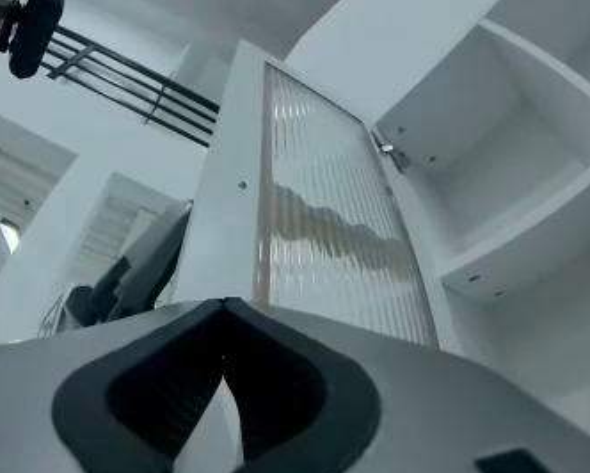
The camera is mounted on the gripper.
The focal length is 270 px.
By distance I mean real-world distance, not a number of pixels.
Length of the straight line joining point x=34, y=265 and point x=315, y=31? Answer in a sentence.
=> As the crow flies, point x=34, y=265 to point x=315, y=31 is 2177 mm.
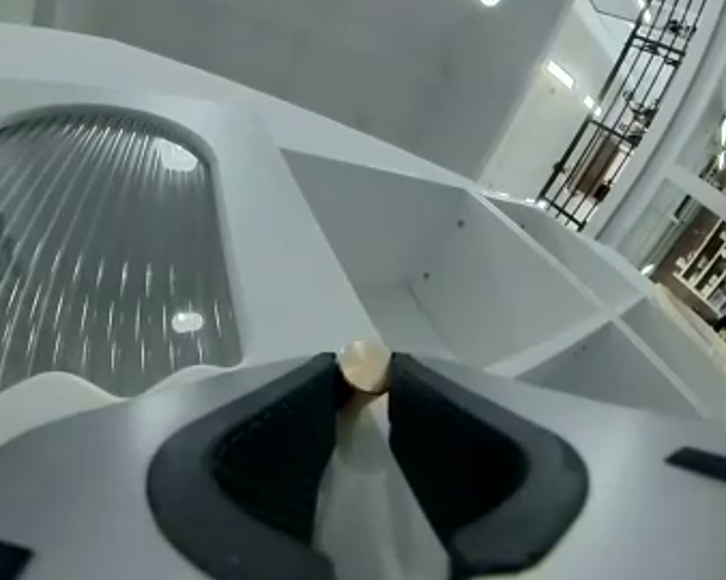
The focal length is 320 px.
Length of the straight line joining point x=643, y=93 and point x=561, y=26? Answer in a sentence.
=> As the crow flies, point x=643, y=93 to point x=561, y=26 is 1742 mm.
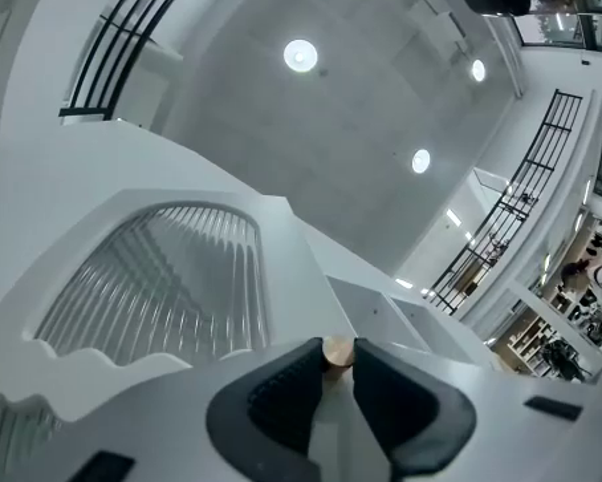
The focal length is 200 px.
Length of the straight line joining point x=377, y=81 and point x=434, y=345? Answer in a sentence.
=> As the crow flies, point x=377, y=81 to point x=434, y=345 is 5130 mm.
